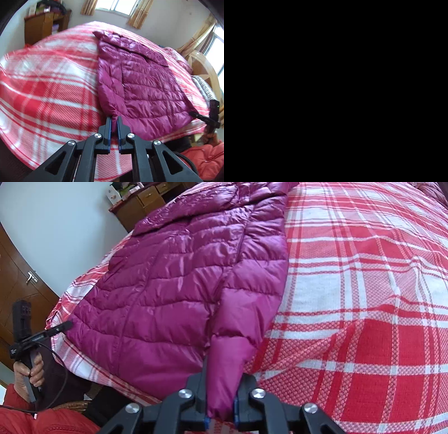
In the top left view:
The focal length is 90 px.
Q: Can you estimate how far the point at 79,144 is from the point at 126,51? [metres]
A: Approximately 0.322 m.
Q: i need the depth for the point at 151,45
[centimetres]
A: Approximately 85.6 cm.
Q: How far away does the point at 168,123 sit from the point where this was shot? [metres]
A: Approximately 0.177 m.
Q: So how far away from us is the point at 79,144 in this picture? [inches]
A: Approximately 2.7 in.
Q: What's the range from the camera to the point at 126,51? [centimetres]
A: Approximately 29.3 cm.
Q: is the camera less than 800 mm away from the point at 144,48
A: Yes.
